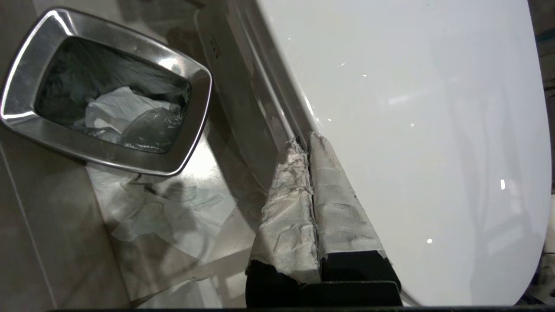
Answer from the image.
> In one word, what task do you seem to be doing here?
Cleaning
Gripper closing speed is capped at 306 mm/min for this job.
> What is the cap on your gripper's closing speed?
306 mm/min
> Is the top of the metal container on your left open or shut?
It is open.
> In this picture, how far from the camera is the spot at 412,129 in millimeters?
304 mm
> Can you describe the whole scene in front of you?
You are looking down at a tiled floor, with a large, glossy white surface on the right and a shiny metal container on the left. Crumpled, pale, paper-like pieces are in the container and on the floor beside it. Your two gripper fingers, wrapped in worn, pale material, point up from the bottom of the view.
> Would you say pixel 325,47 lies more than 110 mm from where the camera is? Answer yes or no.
yes
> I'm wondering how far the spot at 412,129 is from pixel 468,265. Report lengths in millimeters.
176 mm
